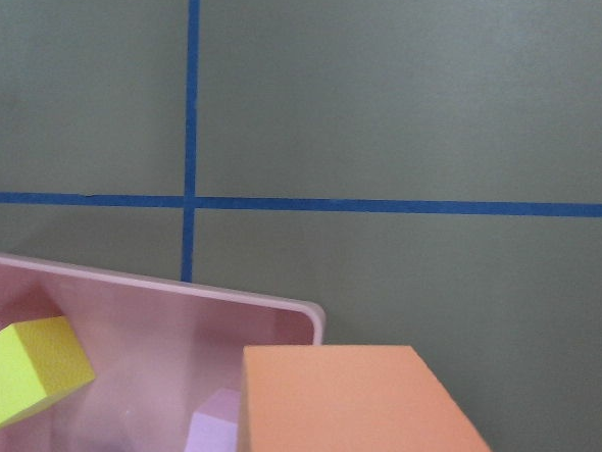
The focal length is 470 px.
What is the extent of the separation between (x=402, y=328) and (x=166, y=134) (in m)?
0.255

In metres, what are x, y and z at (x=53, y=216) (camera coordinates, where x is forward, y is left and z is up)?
(0.422, 0.220, 0.008)

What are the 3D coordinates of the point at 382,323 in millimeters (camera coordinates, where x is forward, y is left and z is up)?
(367, -63, -77)

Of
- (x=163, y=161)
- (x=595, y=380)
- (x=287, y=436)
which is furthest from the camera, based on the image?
(x=163, y=161)

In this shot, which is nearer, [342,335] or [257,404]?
[257,404]

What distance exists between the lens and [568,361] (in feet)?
1.122

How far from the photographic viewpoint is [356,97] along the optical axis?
0.382 m

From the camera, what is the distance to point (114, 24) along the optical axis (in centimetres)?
42.3

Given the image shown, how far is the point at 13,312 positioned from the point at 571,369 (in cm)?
46.2

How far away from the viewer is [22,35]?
1.438ft

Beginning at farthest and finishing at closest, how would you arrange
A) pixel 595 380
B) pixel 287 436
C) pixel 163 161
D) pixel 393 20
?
pixel 163 161 → pixel 393 20 → pixel 595 380 → pixel 287 436

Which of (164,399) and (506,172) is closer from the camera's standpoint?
(506,172)

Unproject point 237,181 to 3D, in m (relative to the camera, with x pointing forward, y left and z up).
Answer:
(0.395, 0.053, 0.038)

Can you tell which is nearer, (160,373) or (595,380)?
(595,380)

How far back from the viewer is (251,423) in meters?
0.138

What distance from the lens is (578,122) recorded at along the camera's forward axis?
1.155ft

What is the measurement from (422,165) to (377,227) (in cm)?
6.0

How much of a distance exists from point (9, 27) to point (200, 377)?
0.367 m

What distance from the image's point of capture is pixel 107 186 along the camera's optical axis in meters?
0.414

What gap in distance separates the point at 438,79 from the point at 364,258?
0.153 m

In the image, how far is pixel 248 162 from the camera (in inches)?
15.51

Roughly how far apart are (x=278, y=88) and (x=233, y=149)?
63mm

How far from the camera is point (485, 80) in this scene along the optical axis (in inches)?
14.38
